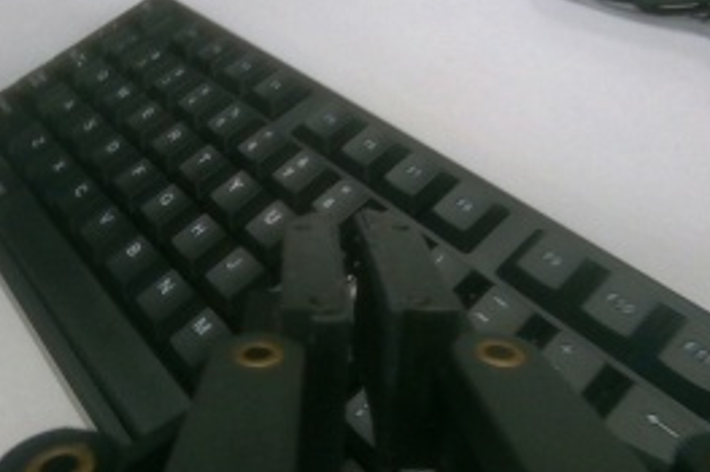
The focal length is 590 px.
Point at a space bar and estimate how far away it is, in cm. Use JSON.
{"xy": [141, 389], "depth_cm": 15.4}
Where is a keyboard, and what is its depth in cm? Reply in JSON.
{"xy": [133, 171], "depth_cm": 20.3}
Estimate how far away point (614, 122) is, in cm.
20.6
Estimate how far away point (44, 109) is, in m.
0.237
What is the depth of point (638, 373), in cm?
13.3
